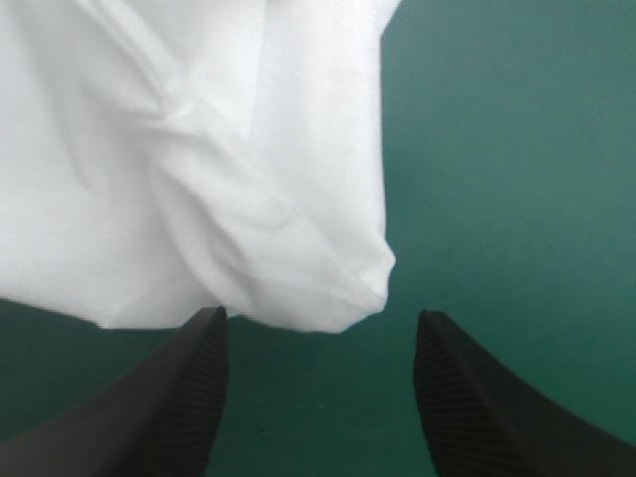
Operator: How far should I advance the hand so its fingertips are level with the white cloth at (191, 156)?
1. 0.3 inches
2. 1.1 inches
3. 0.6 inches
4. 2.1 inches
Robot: 4
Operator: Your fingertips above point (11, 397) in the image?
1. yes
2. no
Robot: 1
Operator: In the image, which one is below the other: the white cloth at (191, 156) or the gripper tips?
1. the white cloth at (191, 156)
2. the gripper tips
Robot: 2
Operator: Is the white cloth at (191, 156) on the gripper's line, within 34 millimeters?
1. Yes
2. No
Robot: 2
